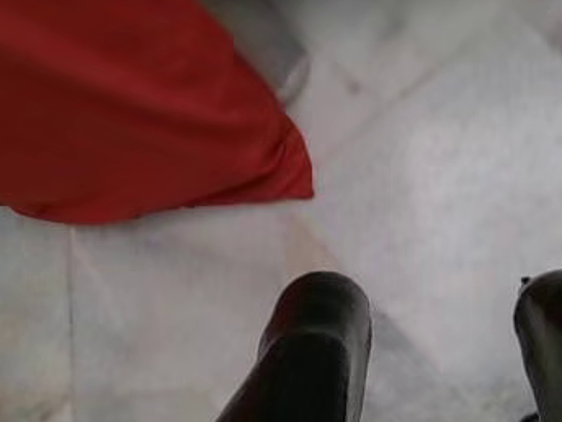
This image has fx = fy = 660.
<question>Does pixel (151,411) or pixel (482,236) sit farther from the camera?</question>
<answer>Pixel (151,411) is the farther one.</answer>
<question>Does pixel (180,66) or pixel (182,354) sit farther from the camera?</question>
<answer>Pixel (182,354) is the farther one.</answer>
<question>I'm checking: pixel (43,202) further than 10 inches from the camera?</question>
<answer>Yes.</answer>
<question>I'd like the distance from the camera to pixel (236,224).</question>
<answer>That's 28.5 inches.</answer>
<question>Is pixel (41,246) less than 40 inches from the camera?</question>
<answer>Yes.</answer>
